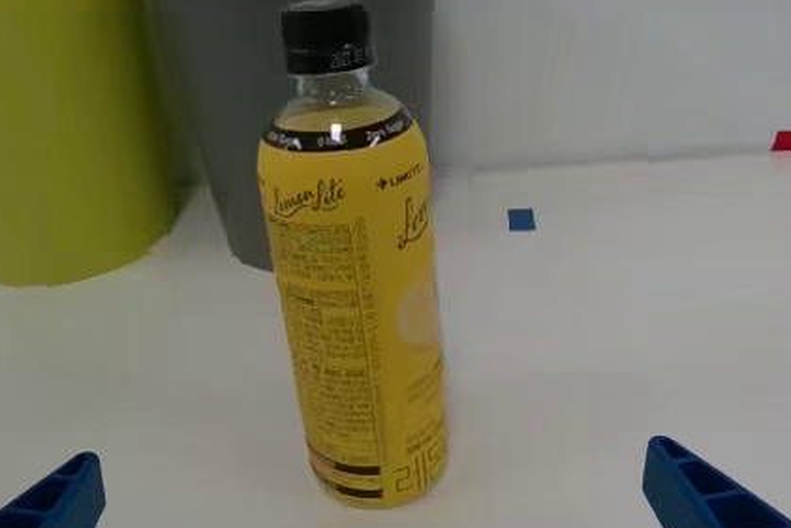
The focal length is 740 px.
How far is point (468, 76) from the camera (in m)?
0.617
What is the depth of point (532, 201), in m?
0.583
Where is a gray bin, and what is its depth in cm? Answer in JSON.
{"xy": [217, 8], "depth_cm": 41.7}
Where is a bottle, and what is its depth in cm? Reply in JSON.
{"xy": [344, 186], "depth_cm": 24.6}
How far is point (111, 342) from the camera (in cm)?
45.2
